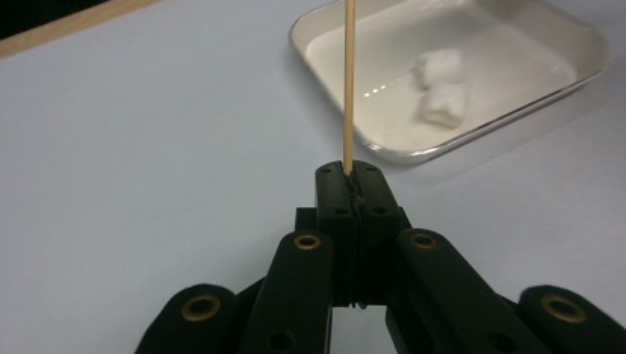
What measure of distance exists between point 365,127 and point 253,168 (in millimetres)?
71

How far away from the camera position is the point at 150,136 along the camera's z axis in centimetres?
22.4

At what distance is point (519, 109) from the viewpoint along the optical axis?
0.552 feet

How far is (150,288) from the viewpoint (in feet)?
0.537

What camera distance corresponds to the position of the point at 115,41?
0.989 ft

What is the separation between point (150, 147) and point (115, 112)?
0.055m

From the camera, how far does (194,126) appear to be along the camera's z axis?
222mm

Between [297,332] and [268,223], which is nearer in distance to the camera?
[297,332]

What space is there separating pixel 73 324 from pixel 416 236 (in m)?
0.175

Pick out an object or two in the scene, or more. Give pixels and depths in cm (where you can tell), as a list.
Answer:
- tray (387, 153): 16.5 cm
- thin wooden skewer (350, 80)

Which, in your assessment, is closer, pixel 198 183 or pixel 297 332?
pixel 297 332

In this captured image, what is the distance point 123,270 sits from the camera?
172mm

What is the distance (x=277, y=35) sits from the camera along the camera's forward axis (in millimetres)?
265

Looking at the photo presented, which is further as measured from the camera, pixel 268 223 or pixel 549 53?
pixel 549 53

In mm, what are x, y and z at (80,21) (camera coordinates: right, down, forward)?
(-261, -175, 369)

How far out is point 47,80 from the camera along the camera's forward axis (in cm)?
28.3

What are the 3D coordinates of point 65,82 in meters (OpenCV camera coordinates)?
(-0.210, -0.080, 0.278)

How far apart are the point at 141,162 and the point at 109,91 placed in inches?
3.60
